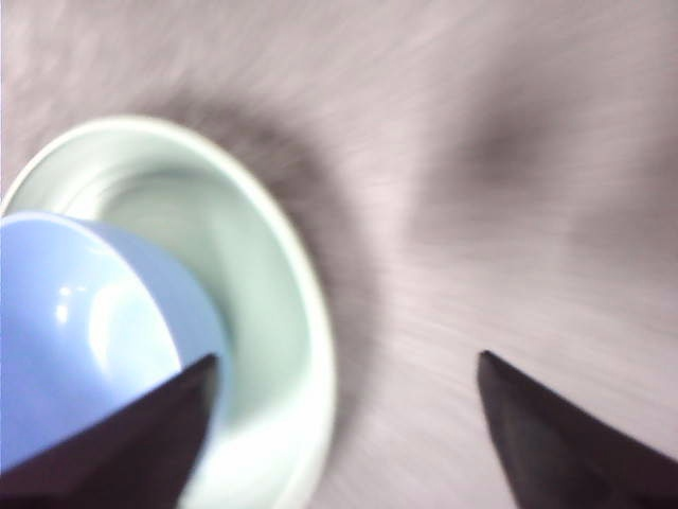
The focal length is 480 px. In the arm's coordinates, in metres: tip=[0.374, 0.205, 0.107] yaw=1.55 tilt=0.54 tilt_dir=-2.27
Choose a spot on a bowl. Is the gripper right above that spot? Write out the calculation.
Bowl: pixel (64, 329)
Going straight down, the gripper lands at: (430, 320)
Gap right in the image ≈ -0.177 m
Gap up in the image ≈ -0.015 m
Image right, in the arm's axes = (cos(yaw), sin(yaw)) = (cos(1.55), sin(1.55)) = (0.021, 1.000)
Image up, in the arm's axes = (-sin(yaw), cos(yaw)) = (-1.000, 0.021)
Move = gap right × image right + gap up × image up = -0.177 × (0.021, 1.000) + (-0.015) × (-1.000, 0.021) = (0.011, -0.177) m
New position = tip + move = (0.374, 0.205) + (0.011, -0.177) = (0.385, 0.028) m
Distance to move = √(0.011² + (-0.177)²) = 0.177 m
Lined up (within 0.02 m)? 0.177 ≥ 0.02, so no
